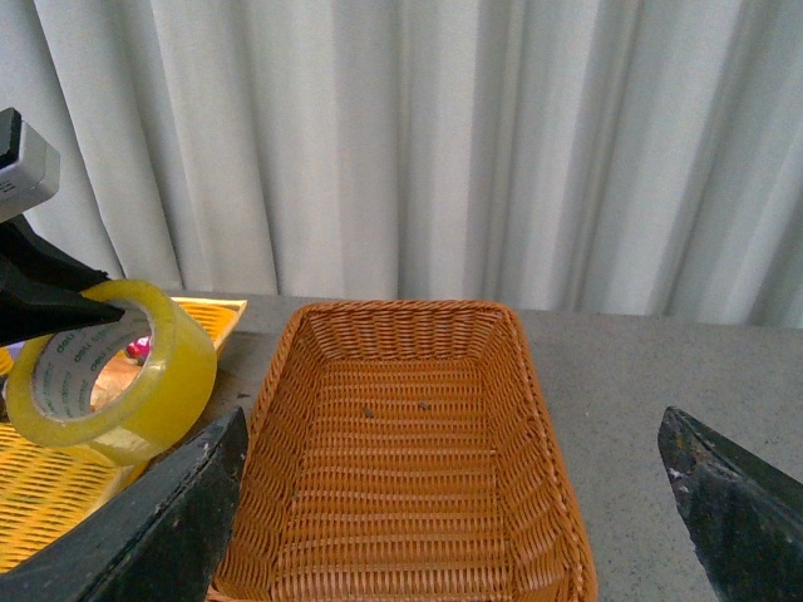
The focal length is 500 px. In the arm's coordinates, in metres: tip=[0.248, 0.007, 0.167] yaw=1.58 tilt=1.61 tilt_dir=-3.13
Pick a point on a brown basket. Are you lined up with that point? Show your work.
Brown basket: pixel (405, 477)
Where the gripper would land if it went straight down: below the picture
Gap right in the picture ≈ -0.013 m
Gap up in the picture ≈ 0.224 m
Picture right, in the arm's axes = (cos(yaw), sin(yaw)) = (cos(1.58), sin(1.58)) = (-0.009, 1.000)
Picture up, in the arm's axes = (-sin(yaw), cos(yaw)) = (-1.000, -0.009)
Move = gap right · picture right + gap up · picture up = -0.013 · (-0.009, 1.000) + 0.224 · (-1.000, -0.009) = (-0.224, -0.015) m
New position = tip + move = (0.248, 0.007) + (-0.224, -0.015) = (0.024, -0.008) m
Length of the move = √((-0.224)² + (-0.015)²) = 0.225 m
Lined up (within 0.02 m)? 0.225 ≥ 0.02, so no
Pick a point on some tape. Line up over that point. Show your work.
Tape: pixel (57, 369)
Where the gripper would land if it went straight down: below the picture
Gap right in the picture ≈ -0.231 m
Gap up in the picture ≈ 0.180 m
Picture right, in the arm's axes = (cos(yaw), sin(yaw)) = (cos(1.58), sin(1.58)) = (-0.009, 1.000)
Picture up, in the arm's axes = (-sin(yaw), cos(yaw)) = (-1.000, -0.009)
Move = gap right · picture right + gap up · picture up = -0.231 · (-0.009, 1.000) + 0.180 · (-1.000, -0.009) = (-0.178, -0.233) m
New position = tip + move = (0.248, 0.007) + (-0.178, -0.233) = (0.070, -0.226) m
Length of the move = √((-0.178)² + (-0.233)²) = 0.293 m
Lined up before the move (within 0.02 m)? 0.293 ≥ 0.02, so no
